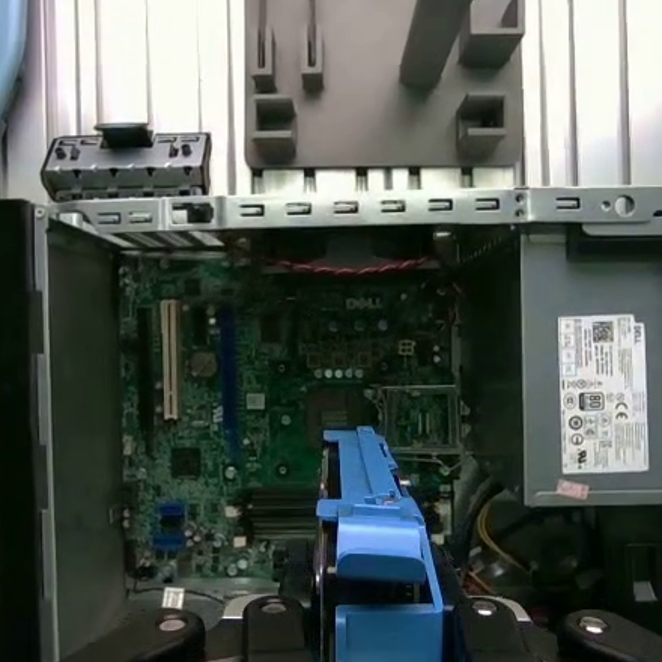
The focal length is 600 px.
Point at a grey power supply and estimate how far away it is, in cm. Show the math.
Location: (599, 376)
Opposite edges: (580, 238), (580, 501)
Size in pixels = 501 - 238 = 263 px
Actual size ≈ 12.8 cm
Depth = focal length · actual size / size in pixels = 600 · 12.8 / 263 = 29.2 cm
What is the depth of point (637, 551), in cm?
29.4
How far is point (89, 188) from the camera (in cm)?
32.7
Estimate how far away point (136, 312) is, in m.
0.43
